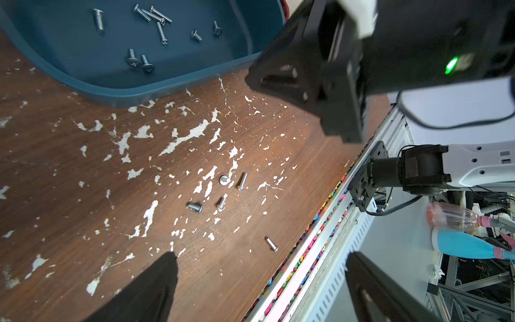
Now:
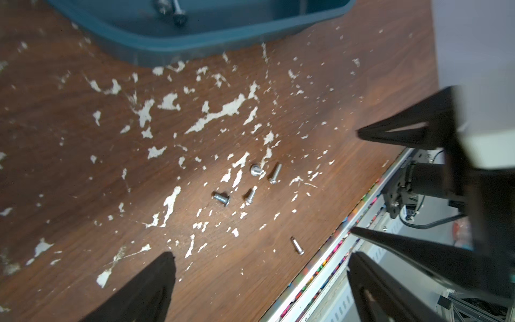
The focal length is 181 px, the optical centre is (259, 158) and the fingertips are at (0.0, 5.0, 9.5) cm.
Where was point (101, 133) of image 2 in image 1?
[87, 163]
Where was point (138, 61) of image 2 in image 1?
[116, 104]
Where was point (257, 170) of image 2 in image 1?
[226, 180]
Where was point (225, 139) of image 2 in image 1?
[194, 156]
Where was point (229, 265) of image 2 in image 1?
[208, 267]
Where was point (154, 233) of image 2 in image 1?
[137, 242]
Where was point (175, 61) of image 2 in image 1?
[146, 100]
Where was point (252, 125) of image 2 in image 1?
[217, 143]
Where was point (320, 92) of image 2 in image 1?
[275, 110]
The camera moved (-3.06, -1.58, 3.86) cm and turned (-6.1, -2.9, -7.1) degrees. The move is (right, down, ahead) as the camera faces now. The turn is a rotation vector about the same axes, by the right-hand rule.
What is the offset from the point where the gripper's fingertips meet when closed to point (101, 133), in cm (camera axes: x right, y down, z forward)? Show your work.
In image 1: (87, 163)
Lens distortion: small
Corrected for the turn = (87, 163) rotated by (6.1, 2.9, 7.1) degrees = (104, 124)
Disparity in y = 124 - 133 = -9 px, too small to triangulate
Depth ~ 13.2 cm
Right of the camera = (x - centre x) * depth / focal length = (101 - 259) * 13.2 / 181 = -11.5 cm
Down from the camera = (y - centre y) * depth / focal length = (133 - 158) * 13.2 / 181 = -1.8 cm
Offset = (right, down, depth) - fingertips = (-11.5, -1.8, 13.2) - (0.0, 5.0, 9.5) = (-11.5, -6.8, 3.7) cm
Would the fingertips close on that exact spot? no
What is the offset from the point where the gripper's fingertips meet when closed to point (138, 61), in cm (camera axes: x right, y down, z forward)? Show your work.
In image 1: (116, 104)
Lens distortion: small
Corrected for the turn = (116, 104) rotated by (6.1, 2.9, 7.1) degrees = (133, 68)
Disparity in y = 68 - 61 = 7 px, too small to triangulate
Depth ~ 12.8 cm
Right of the camera ~ -8.6 cm
Down from the camera ~ -6.4 cm
Offset = (right, down, depth) - fingertips = (-8.6, -6.4, 12.8) - (0.0, 5.0, 9.5) = (-8.6, -11.4, 3.3) cm
Would the fingertips close on that exact spot? no
